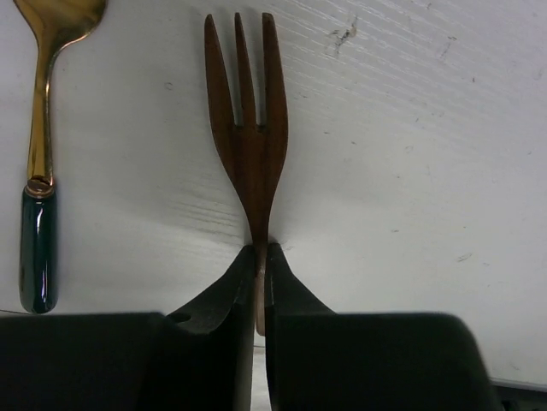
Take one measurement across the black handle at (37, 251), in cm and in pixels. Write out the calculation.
Real span ~ 1.4 cm
Endpoints: (20, 251), (55, 251)
Apparent span = 55 - 20 = 35 px
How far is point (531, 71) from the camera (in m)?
0.10
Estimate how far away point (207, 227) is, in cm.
13.8
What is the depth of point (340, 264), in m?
0.16
